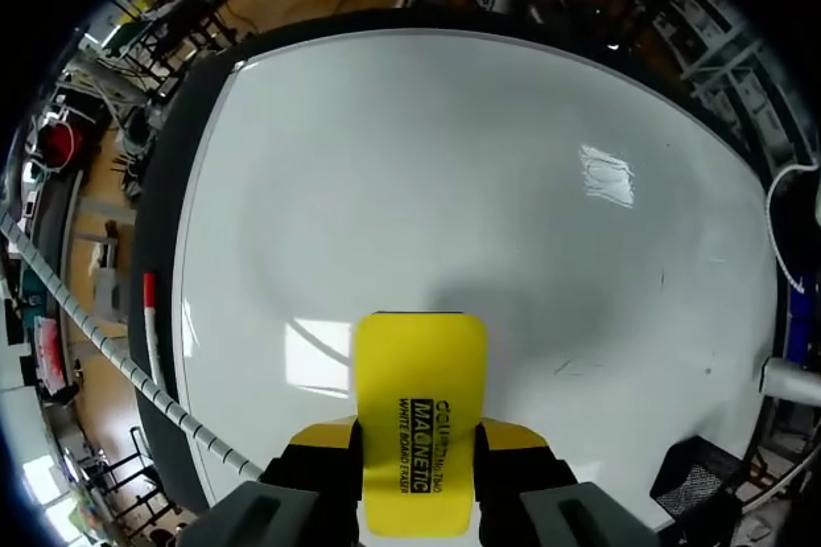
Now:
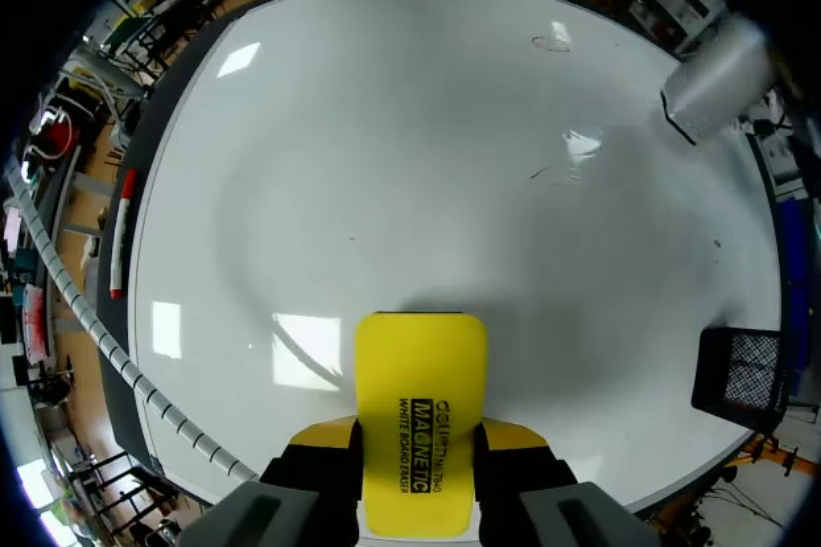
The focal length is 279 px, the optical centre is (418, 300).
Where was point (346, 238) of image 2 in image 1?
hidden
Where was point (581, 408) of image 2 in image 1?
hidden
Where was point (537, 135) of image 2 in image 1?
[571, 325]
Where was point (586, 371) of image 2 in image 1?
hidden
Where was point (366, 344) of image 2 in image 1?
moved
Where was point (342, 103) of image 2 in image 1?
[386, 283]
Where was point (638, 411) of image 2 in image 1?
hidden
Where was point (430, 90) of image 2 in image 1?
[478, 273]
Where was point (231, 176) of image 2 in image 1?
[278, 345]
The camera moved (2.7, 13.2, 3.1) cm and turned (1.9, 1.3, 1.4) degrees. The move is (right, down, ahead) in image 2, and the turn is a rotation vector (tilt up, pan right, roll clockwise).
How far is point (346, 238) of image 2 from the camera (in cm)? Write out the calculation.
Same point in image 1: hidden, so can't triangulate
Depth by eye ~ 15.0 cm
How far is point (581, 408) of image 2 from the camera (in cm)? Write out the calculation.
Same point in image 1: hidden, so can't triangulate
Depth by eye ~ 14.6 cm
